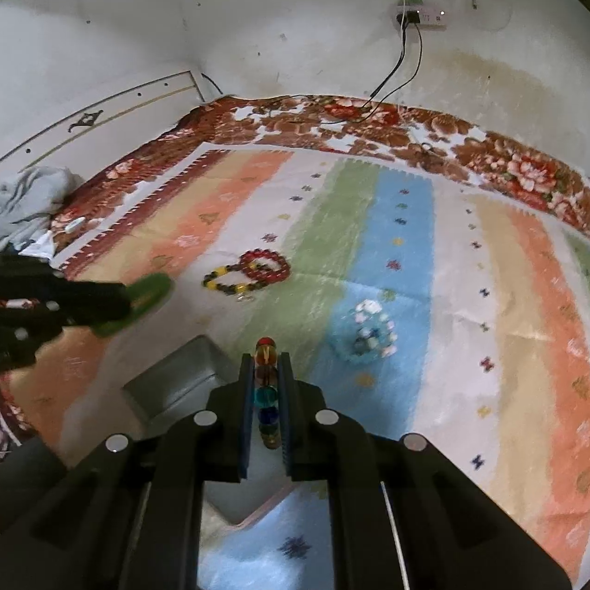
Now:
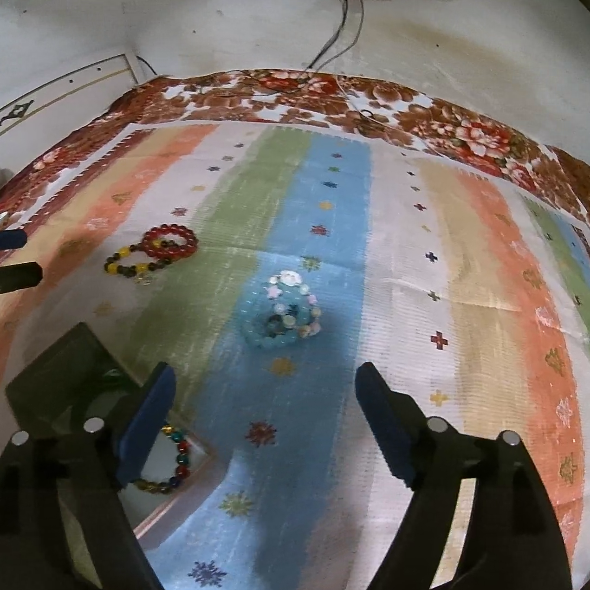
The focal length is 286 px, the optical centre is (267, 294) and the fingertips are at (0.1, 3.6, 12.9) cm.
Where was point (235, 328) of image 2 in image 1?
[328, 346]
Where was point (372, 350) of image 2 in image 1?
[434, 370]
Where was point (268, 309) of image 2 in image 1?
[355, 331]
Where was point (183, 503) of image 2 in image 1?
[277, 491]
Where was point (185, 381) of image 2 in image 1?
[287, 388]
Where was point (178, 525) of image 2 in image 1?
[270, 509]
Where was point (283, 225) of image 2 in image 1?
[363, 258]
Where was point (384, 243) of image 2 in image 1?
[446, 279]
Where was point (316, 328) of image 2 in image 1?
[393, 350]
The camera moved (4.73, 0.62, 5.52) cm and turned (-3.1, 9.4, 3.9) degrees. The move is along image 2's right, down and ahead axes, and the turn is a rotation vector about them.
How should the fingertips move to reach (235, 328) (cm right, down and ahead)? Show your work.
In image 1: (328, 346)
Lens distortion: small
Without the rotation = (328, 346) rotated by (3.1, -9.4, -3.9) degrees = (283, 327)
Parallax in x = 283 − 235 = 48 px
Pixels from centre = 283 − 267 = 16 px
Depth = (focal length × move right − pixels from centre × move ahead) ÷ parallax = (286 × 4.73 − 16 × 5.52) ÷ 48 = (1352.78 − 88.32) ÷ 48 = 1264.46 ÷ 48 = 26.3 cm
Right of the camera = (x − centre x) × depth ÷ focal length = (235 − 267) × 26.3 ÷ 286 = -2.9 cm
Down from the camera = (y − centre y) × depth ÷ focal length = (328 − 294) × 26.3 ÷ 286 = 3.1 cm
Offset = (right, down, depth) − fingertips = (-2.9, 3.1, 26.3) − (0.1, 3.6, 12.9) = (-3.0, -0.5, 13.4) cm
Is that point where the fingertips would close? no
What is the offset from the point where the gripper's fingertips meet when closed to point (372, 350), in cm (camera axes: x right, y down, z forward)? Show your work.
In image 1: (434, 370)
Lens distortion: too large to triangulate
Depth ≈ 23.8 cm
Right of the camera ≈ 9.3 cm
Down from the camera ≈ 5.0 cm
Offset = (right, down, depth) − fingertips = (9.3, 5.0, 23.8) − (0.1, 3.6, 12.9) = (9.2, 1.4, 10.9) cm
Is that point where the fingertips would close? no
